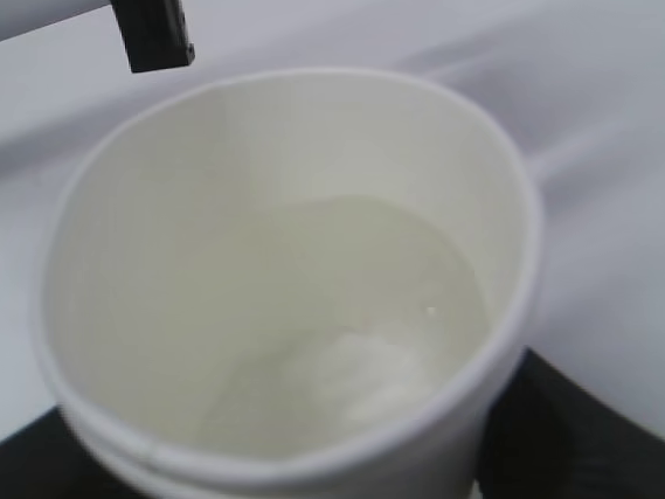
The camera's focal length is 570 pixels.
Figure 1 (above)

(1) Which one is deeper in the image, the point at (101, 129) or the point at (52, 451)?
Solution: point at (101, 129)
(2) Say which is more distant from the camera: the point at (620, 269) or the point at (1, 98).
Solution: point at (1, 98)
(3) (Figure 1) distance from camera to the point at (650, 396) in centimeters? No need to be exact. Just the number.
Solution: 17
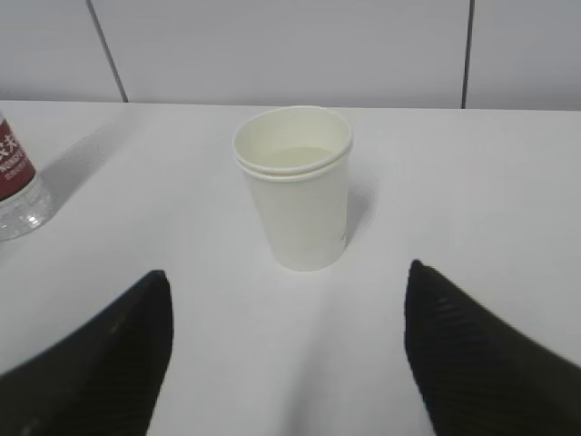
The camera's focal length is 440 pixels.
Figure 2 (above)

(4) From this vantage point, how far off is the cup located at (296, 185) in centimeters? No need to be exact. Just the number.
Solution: 24
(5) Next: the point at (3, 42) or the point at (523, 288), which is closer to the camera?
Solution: point at (523, 288)
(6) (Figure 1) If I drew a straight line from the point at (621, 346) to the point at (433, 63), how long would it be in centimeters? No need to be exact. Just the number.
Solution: 23
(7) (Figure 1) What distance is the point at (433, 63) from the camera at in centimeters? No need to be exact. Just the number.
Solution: 36
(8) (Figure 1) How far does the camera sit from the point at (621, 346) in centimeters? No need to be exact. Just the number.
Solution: 19
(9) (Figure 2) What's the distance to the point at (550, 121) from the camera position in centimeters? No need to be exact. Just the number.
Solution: 39
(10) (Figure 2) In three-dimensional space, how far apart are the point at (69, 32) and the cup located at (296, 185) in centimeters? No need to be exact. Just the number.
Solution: 46
